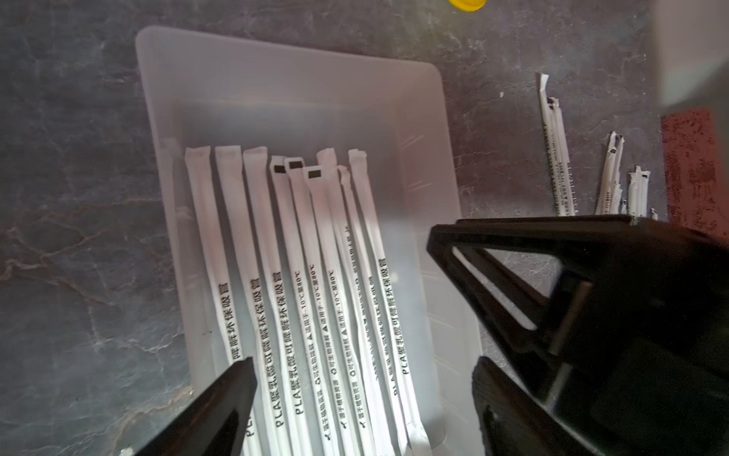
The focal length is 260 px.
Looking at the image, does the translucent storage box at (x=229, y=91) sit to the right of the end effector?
no

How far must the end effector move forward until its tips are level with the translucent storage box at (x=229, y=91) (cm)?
13.0 cm

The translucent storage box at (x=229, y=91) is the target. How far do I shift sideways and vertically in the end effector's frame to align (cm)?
left 8.9 cm, up 8.6 cm

